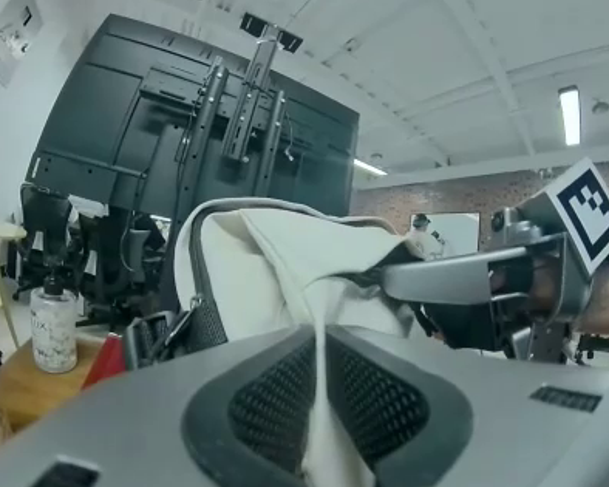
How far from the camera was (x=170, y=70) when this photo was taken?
572mm

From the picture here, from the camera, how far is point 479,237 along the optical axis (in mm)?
2867

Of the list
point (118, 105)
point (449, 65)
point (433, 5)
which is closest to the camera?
point (118, 105)

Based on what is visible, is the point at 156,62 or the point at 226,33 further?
the point at 226,33

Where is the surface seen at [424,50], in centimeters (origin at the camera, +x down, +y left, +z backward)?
(-185.2, -116.2, -163.4)

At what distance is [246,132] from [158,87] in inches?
12.48

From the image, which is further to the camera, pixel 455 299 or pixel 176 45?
pixel 176 45

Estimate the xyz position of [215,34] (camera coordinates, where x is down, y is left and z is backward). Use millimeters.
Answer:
(-2163, 993, -1820)

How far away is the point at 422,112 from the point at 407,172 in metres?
1.936

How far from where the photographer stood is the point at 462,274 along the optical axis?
0.134 meters

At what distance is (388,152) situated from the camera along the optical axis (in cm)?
404.3

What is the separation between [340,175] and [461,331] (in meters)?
0.920

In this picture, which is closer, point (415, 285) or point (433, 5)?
point (415, 285)

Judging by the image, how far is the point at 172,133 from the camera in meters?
0.643

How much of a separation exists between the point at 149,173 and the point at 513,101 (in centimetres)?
329.2

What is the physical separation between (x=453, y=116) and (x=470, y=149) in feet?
3.763

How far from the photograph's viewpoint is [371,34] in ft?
5.291

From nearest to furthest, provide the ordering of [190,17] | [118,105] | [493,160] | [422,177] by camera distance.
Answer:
1. [118,105]
2. [190,17]
3. [493,160]
4. [422,177]

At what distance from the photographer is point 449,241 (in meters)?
3.233

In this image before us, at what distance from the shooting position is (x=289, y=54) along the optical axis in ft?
6.410

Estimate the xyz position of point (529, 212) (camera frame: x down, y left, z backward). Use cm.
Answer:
(-1.9, -18.4, -14.4)

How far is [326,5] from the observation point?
1.370 metres

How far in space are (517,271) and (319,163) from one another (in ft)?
2.930
